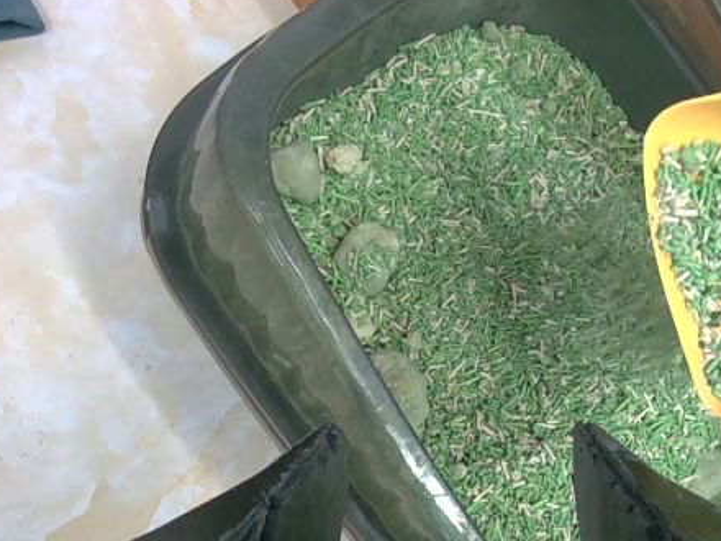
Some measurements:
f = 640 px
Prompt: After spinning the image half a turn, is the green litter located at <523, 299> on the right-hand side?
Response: No

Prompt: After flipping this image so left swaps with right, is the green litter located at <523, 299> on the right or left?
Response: Left

